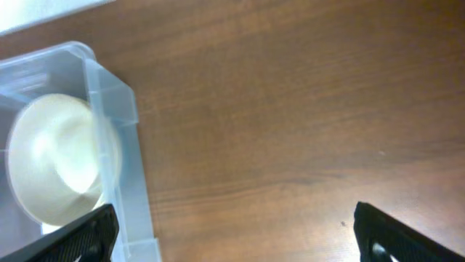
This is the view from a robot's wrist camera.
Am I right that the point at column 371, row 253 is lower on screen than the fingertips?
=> Yes.
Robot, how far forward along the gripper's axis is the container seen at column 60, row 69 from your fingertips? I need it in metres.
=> The container seen at column 60, row 69 is 0.277 m ahead.
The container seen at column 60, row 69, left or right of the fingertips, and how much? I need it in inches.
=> Something like 9.9 in left.
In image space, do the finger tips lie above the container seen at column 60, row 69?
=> No.
